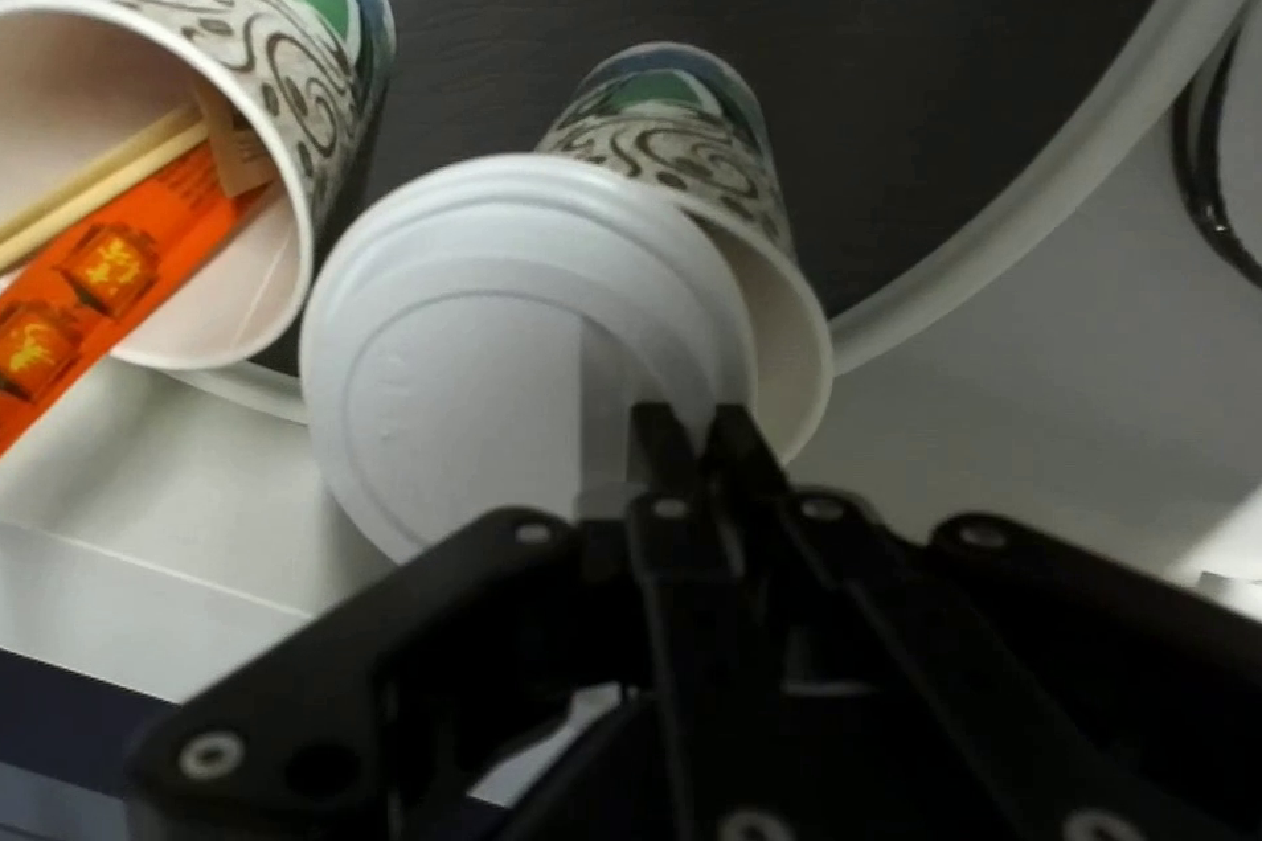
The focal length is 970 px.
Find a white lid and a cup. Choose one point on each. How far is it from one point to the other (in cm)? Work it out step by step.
White lid: pixel (531, 303), depth ~ 16.6 cm
Cup: pixel (254, 12), depth ~ 21.2 cm
Difference across the image ~ 8.9 cm
Depth difference = 21.2 - 16.6 = 4.6 cm
Distance = sqrt(difference across the image**2 + depth difference**2) = sqrt(8.9**2 + 4.6**2) = 10.0 cm
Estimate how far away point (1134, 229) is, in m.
0.303
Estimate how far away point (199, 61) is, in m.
0.183
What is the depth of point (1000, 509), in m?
0.385
